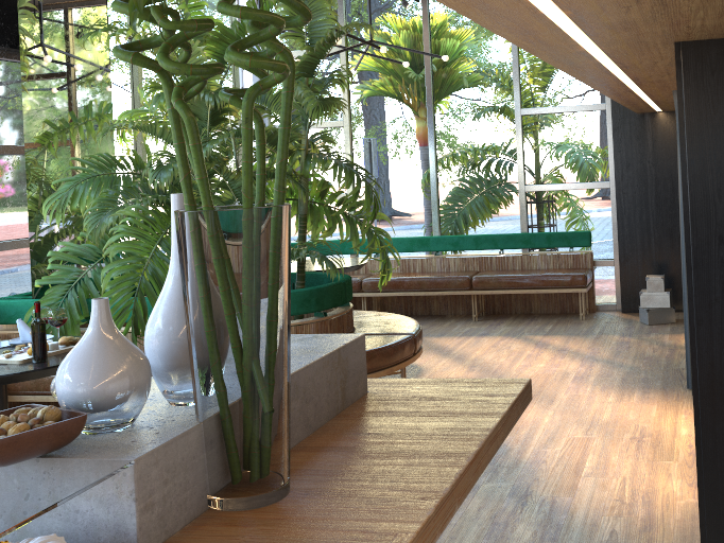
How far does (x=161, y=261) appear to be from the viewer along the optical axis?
6401 millimetres

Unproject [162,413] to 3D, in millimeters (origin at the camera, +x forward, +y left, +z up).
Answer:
(1816, 356, -252)

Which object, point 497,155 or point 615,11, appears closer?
point 615,11

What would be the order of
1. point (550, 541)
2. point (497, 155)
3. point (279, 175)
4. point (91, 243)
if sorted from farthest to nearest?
point (497, 155) > point (91, 243) > point (550, 541) > point (279, 175)

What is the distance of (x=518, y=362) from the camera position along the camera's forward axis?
7586 mm

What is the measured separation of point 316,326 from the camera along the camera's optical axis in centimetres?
642

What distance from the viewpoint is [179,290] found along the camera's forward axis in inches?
71.9

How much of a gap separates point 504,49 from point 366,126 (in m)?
1.76

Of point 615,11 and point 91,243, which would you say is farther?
point 91,243

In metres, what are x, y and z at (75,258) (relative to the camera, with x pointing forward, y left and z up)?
(6.66, 1.90, 0.11)

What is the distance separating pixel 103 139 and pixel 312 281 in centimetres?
201

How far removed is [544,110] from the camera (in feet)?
31.6

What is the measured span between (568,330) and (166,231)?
3.99 metres

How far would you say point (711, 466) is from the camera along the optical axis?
11.2 ft

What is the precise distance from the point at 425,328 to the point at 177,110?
313 inches

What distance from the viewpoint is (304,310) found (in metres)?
6.35

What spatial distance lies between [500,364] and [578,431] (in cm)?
198

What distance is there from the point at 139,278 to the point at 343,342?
4.62 meters

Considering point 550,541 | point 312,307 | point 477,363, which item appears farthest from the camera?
point 477,363

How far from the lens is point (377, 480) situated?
1.80 meters

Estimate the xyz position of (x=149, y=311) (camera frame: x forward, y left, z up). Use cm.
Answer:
(648, 138, -25)

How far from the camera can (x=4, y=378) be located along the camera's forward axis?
4.72 meters

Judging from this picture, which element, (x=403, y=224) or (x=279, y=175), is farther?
(x=403, y=224)
